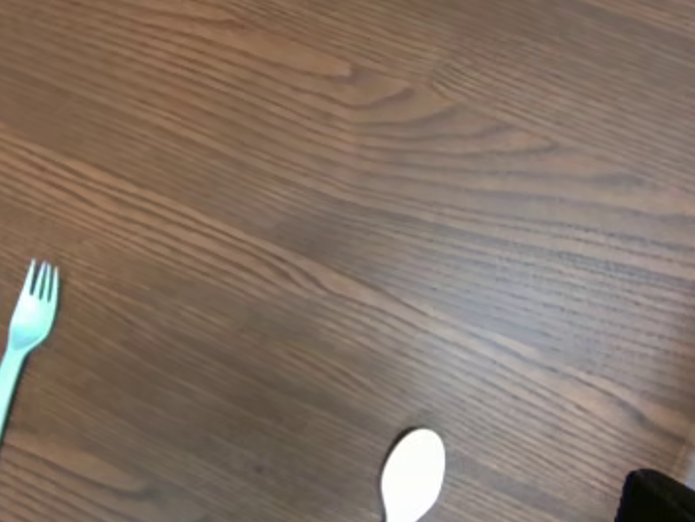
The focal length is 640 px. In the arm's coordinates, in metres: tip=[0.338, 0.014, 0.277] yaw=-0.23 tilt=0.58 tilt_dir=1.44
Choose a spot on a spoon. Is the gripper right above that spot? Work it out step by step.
Spoon: at (414, 469)
Going straight down, the gripper lands at: (337, 381)
Error right in the image ~ 0.044 m
Error up in the image ~ -0.048 m
Image right, in the arm's axes = (cos(yaw), sin(yaw)) = (cos(-0.23), sin(-0.23)) = (0.974, -0.228)
Image up, in the arm's axes = (-sin(yaw), cos(yaw)) = (0.228, 0.974)
Move = error right * image right + error up * image up = 0.044 * (0.974, -0.228) + (-0.048) * (0.228, 0.974) = (0.032, -0.057) m
Goal = tip + move = (0.338, 0.014) + (0.032, -0.057) = (0.370, -0.043) m
Length of the move = sqrt(0.032**2 + (-0.057)**2) = 0.065 m
Lined up (within 0.02 m)? 0.065 >= 0.02, so no
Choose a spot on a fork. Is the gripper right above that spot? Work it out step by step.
Fork: at (38, 300)
Going straight down, the gripper lands at: (337, 381)
Error right in the image ~ -0.182 m
Error up in the image ~ 0.046 m
Image right, in the arm's axes = (cos(yaw), sin(yaw)) = (cos(-0.23), sin(-0.23)) = (0.974, -0.228)
Image up, in the arm's axes = (-sin(yaw), cos(yaw)) = (0.228, 0.974)
Move = error right * image right + error up * image up = -0.182 * (0.974, -0.228) + 0.046 * (0.228, 0.974) = (-0.167, 0.086) m
Goal = tip + move = (0.338, 0.014) + (-0.167, 0.086) = (0.171, 0.100) m
Length of the move = sqrt((-0.167)**2 + 0.086**2) = 0.188 m
Lined up (within 0.02 m)? 0.188 >= 0.02, so no
